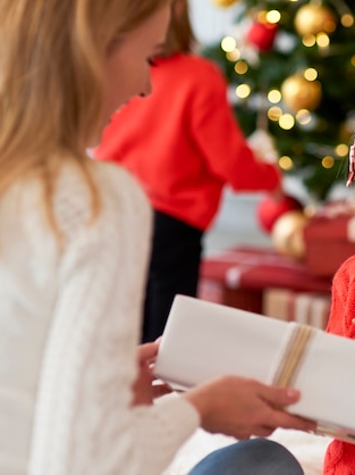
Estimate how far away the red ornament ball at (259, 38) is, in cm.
577.9
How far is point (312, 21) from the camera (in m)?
5.585
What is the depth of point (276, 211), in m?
5.834
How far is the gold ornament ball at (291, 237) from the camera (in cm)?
548.6
